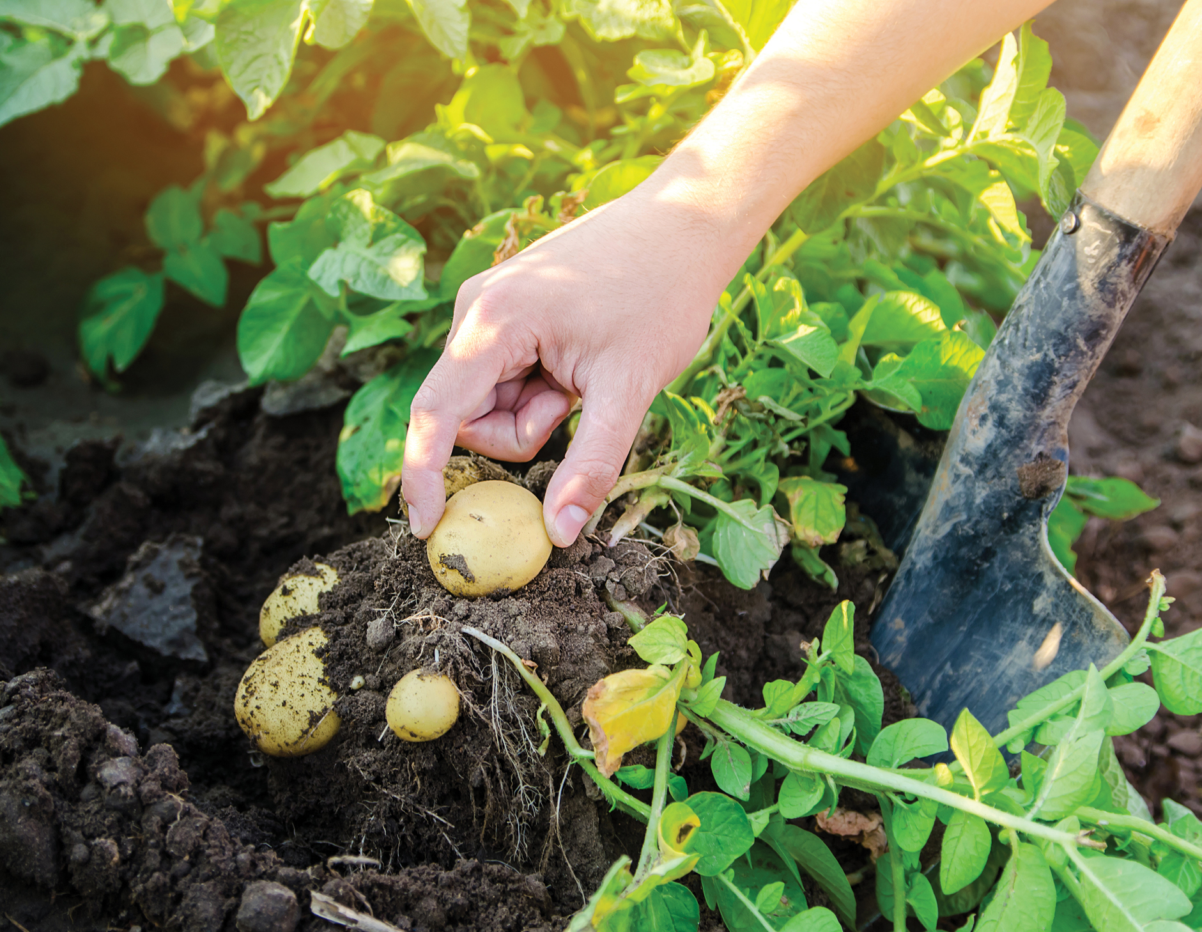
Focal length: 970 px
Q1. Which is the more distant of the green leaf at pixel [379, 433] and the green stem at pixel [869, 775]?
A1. The green leaf

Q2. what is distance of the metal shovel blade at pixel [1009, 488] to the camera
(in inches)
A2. 15.7 inches

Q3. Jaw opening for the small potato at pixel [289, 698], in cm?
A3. 4.2 centimetres

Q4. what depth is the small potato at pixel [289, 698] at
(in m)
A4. 0.329 metres

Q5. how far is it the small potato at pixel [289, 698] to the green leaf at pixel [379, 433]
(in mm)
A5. 141 millimetres

